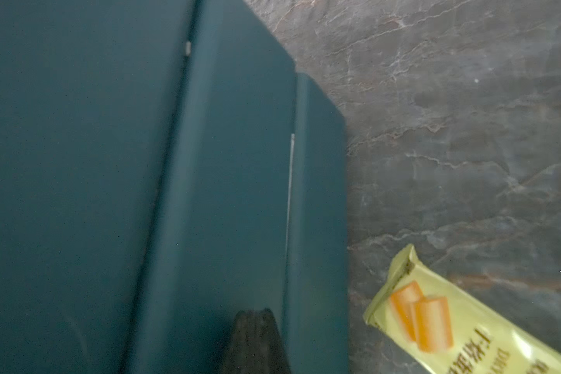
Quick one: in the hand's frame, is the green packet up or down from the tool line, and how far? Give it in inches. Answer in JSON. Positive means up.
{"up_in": -1.5}

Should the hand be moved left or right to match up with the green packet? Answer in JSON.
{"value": "right"}

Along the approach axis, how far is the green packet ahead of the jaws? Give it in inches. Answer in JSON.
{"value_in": 0.3}

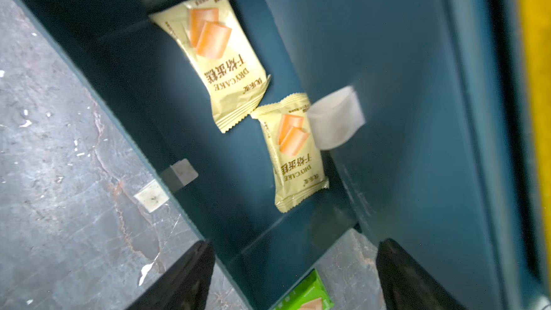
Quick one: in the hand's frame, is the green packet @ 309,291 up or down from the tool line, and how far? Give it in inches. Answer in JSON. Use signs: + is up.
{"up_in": -5.3}

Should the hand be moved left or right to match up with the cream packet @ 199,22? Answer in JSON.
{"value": "left"}

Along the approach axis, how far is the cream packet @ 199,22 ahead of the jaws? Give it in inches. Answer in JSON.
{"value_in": 3.9}

